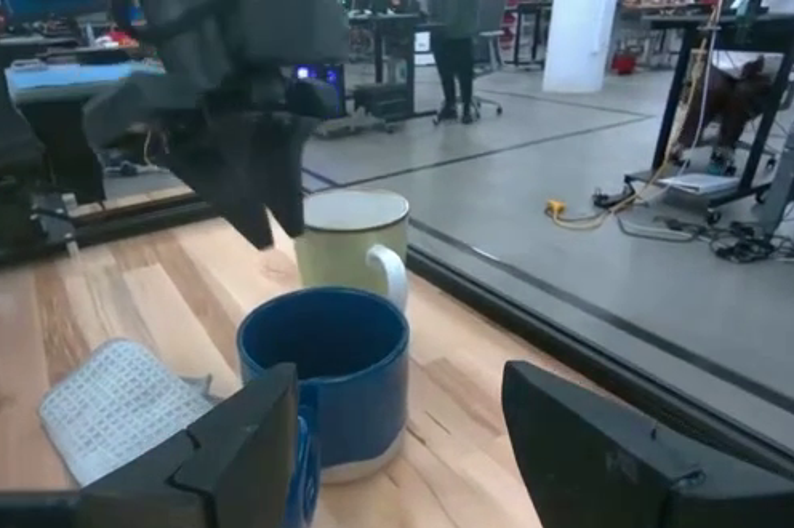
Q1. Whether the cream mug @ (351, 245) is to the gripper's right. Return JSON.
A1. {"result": false}

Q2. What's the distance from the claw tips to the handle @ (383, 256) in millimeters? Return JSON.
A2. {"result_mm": 268}

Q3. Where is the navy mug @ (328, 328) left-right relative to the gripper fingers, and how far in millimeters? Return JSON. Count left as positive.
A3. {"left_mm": 26}

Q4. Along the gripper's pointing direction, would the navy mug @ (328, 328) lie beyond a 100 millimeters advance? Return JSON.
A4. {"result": true}

